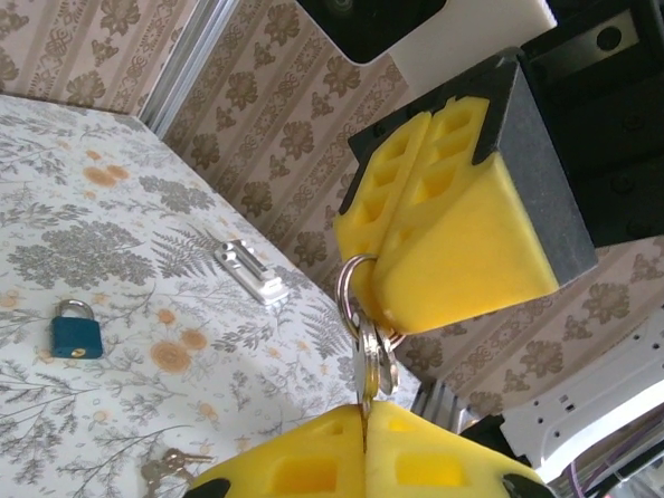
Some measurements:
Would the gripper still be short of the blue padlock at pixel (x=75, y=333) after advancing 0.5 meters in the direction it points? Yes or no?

No.

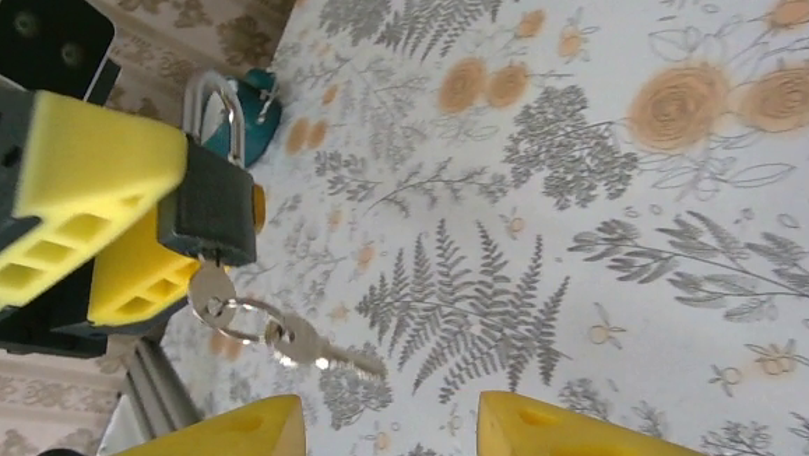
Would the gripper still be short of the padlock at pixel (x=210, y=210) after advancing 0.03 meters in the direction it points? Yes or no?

Yes.

